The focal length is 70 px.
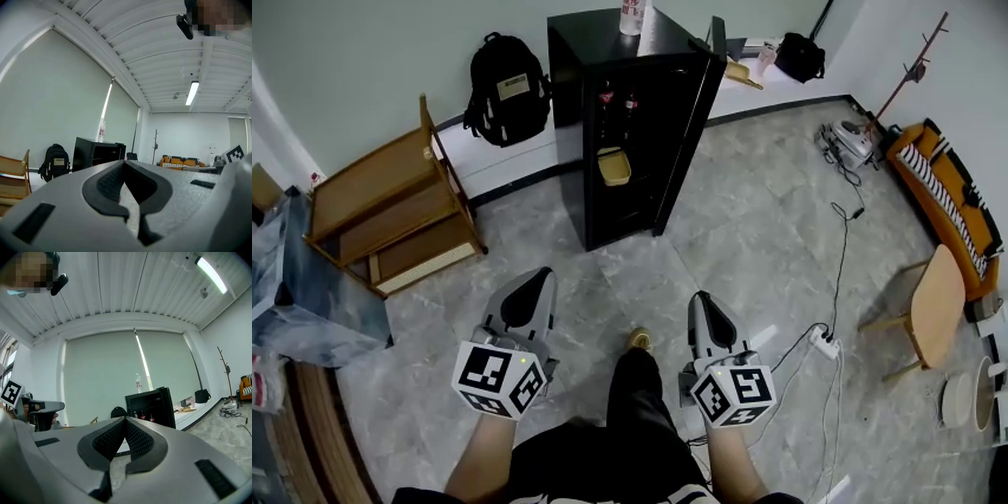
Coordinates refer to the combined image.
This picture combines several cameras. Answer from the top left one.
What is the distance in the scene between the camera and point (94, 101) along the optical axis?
4.302ft

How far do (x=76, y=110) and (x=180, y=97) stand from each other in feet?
11.059

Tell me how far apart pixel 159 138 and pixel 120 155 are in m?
3.174

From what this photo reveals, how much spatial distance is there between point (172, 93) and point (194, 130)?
6.875ft

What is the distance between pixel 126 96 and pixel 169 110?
245.3 cm

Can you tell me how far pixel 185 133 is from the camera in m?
2.934

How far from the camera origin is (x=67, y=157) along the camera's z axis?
78.2 centimetres

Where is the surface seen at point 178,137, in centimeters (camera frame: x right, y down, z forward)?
(247.5, 54.9, 304.0)

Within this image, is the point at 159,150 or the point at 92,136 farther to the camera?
the point at 159,150

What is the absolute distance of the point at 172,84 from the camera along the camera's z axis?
1.900m

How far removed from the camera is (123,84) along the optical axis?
1.935 metres

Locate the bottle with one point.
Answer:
[101, 130]

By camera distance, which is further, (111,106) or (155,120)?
(155,120)

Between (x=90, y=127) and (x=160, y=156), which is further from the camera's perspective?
(x=160, y=156)

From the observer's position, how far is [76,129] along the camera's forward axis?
3.468 ft

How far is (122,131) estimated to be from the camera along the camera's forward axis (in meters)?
2.189

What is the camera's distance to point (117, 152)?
81.3 centimetres

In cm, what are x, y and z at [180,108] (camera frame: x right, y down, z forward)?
(269.1, -84.9, 311.3)
